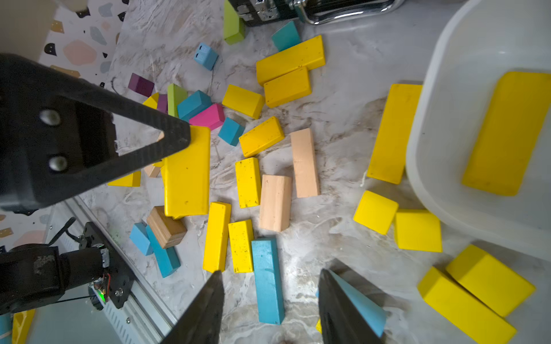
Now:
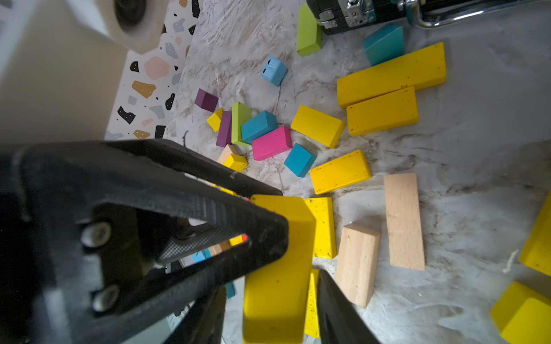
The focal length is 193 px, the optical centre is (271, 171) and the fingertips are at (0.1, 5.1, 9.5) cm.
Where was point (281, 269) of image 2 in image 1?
[189, 159]
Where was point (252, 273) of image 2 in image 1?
[168, 160]
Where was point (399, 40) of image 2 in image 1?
[294, 32]
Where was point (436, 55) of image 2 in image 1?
[317, 44]
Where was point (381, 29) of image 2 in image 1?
[285, 25]
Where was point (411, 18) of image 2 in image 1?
[301, 17]
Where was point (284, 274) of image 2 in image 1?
[191, 163]
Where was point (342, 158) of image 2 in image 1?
[262, 124]
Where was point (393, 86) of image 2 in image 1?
[293, 66]
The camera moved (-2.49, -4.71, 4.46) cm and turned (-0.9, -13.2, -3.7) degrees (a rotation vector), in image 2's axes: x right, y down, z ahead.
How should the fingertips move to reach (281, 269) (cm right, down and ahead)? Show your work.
Match in image 1: (189, 159)
Lens distortion: small
With the camera's turn undone = (189, 159) rotated by (0.9, 13.2, 3.7) degrees = (238, 153)
Parallax in y = 153 − 269 = -116 px
Pixels from centre = 153 − 171 = -18 px
Depth = (focal length × move down − pixels from centre × move ahead) / parallax = (193 × (-4.71) − (-18) × 4.46) / (-116) = (-909.03 − (-80.28)) / (-116) = -828.75 / (-116) = 7.1 cm
Right of the camera ≈ 0.4 cm
Down from the camera ≈ 3.4 cm
Offset = (right, down, depth) − fingertips = (0.4, 3.4, 7.1) − (0.1, 5.1, 9.5) = (0.3, -1.7, -2.4) cm
If I closed now, would that point be between the fingertips? no
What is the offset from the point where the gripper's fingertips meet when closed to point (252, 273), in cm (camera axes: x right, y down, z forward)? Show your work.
Match in image 1: (168, 160)
Lens distortion: small
With the camera's turn undone = (168, 160) rotated by (0.9, 13.2, 3.7) degrees = (220, 153)
Parallax in y = 153 − 273 = -120 px
Pixels from centre = 153 − 171 = -18 px
Depth = (focal length × move down − pixels from centre × move ahead) / parallax = (193 × (-4.71) − (-18) × 4.46) / (-120) = (-909.03 − (-80.28)) / (-120) = -828.75 / (-120) = 6.9 cm
Right of the camera ≈ -0.7 cm
Down from the camera ≈ 3.4 cm
Offset = (right, down, depth) − fingertips = (-0.7, 3.4, 6.9) − (0.1, 5.1, 9.5) = (-0.8, -1.7, -2.6) cm
If I closed now, would that point be between the fingertips? no
